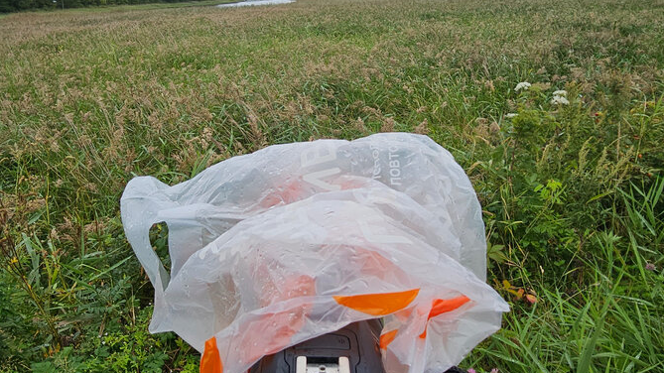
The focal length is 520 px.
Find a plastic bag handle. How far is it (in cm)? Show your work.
Location: (142, 228)
Edges: (137, 177), (156, 306)
Apparent span = sqrt((156 - 137)**2 + (306 - 177)**2) = 130 px
True span ~ 7.0 cm
Depth = focal length * true span / apparent span = 520 * 7.0 / 130 = 28.0 cm
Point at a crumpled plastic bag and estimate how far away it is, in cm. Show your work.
Location: (318, 254)
Edges: (132, 247), (482, 254)
Apparent span = sqrt((482 - 132)**2 + (254 - 247)**2) = 350 px
True span ~ 15.8 cm
Depth = focal length * true span / apparent span = 520 * 15.8 / 350 = 23.5 cm
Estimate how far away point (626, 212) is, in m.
0.373
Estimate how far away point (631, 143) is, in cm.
40.5
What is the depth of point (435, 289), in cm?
21.1
